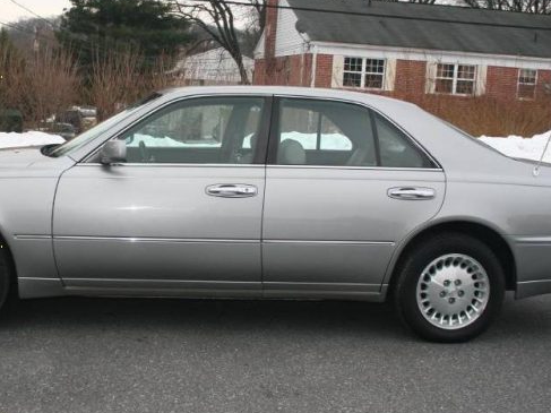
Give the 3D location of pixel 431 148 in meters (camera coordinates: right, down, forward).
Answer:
(0.96, -0.36, 4.56)

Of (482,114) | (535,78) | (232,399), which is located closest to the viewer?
(232,399)

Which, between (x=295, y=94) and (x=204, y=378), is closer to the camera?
(x=204, y=378)

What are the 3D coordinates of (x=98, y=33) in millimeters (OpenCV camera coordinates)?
(-8489, -8336, 34036)

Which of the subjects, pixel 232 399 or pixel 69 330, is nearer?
pixel 232 399

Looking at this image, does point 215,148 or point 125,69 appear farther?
point 125,69

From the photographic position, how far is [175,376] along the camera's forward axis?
150 inches

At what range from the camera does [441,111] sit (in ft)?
71.2

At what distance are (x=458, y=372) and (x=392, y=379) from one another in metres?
0.42

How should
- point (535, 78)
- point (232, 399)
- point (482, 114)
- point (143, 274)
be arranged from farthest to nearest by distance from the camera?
point (535, 78)
point (482, 114)
point (143, 274)
point (232, 399)

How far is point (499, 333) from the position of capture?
4.95 meters

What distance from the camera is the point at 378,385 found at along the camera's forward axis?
384 centimetres

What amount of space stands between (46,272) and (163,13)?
108ft

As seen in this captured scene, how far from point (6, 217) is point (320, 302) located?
2462 mm

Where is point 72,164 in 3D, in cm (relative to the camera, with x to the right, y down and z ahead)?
(-121, -25, 425)

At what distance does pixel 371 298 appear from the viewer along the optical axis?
14.7 feet

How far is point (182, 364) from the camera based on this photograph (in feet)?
13.0

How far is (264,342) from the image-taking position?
4.46 meters

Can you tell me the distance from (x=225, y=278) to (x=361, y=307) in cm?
149

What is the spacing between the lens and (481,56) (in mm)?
32357

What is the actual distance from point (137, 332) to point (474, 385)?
200 cm

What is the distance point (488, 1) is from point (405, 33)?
2022 cm

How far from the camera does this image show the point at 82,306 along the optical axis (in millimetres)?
5005
